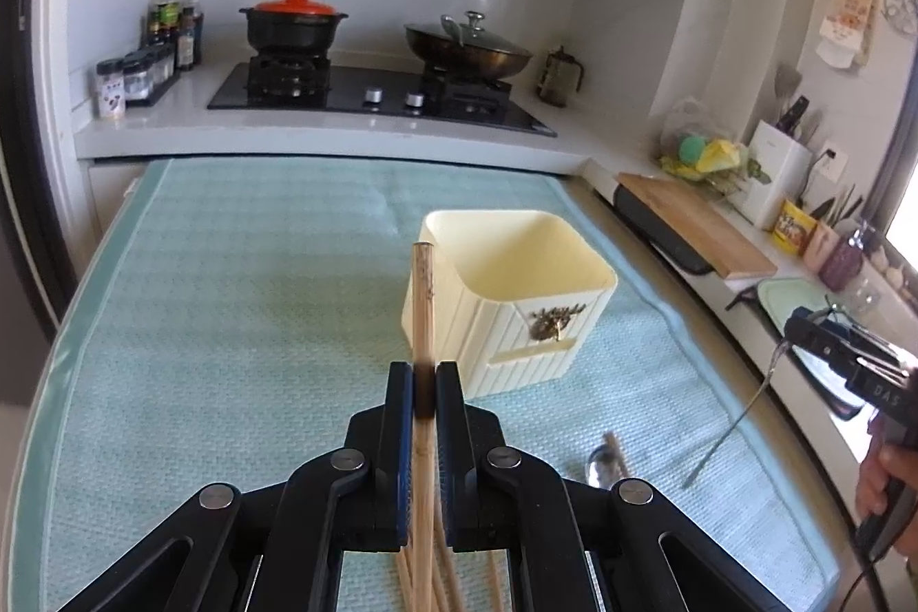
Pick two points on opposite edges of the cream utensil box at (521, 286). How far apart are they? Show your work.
Physical size ≈ 17.3 cm
Edges: (511, 210), (535, 382)
Apparent size = sqrt((535 - 511)^2 + (382 - 210)^2) = 174 px
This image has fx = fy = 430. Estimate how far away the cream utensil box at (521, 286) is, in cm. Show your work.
Depth = focal length * physical size / apparent size = 430 * 17.3 / 174 = 42.8 cm
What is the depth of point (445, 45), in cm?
84.0
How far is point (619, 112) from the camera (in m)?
1.03
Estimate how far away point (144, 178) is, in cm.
57.4
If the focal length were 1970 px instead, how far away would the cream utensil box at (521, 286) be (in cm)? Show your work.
Depth = focal length * physical size / apparent size = 1970 * 17.3 / 174 = 195.9 cm
